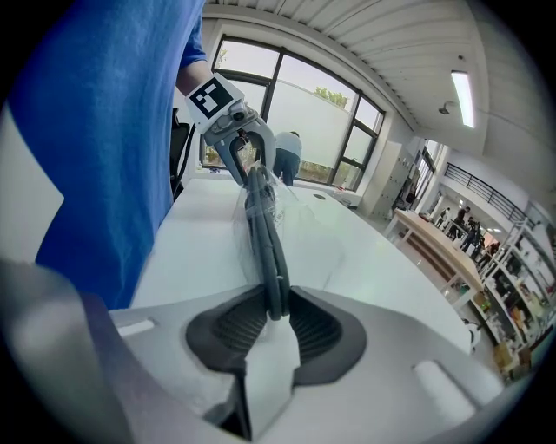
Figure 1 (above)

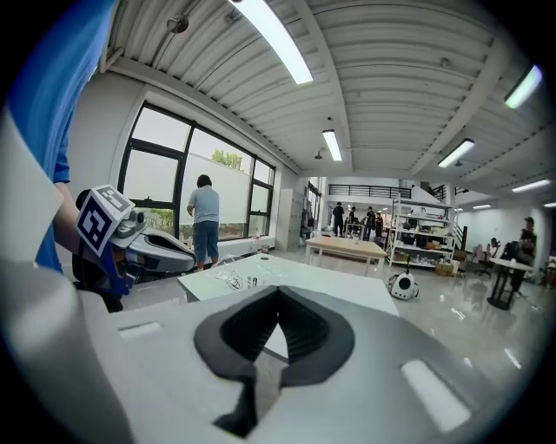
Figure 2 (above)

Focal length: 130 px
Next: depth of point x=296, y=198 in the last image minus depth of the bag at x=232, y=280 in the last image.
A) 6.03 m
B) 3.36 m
B
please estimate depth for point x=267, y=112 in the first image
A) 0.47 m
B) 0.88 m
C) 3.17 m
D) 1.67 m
D
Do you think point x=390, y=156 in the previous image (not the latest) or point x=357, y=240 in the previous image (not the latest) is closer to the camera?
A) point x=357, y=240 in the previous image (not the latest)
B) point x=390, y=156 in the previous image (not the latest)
A
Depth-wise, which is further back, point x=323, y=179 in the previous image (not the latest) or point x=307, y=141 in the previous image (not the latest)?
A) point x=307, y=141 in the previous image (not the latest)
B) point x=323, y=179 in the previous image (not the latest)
B
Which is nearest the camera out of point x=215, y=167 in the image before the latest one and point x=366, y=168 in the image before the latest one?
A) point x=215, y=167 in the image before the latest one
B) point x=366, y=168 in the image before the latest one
A
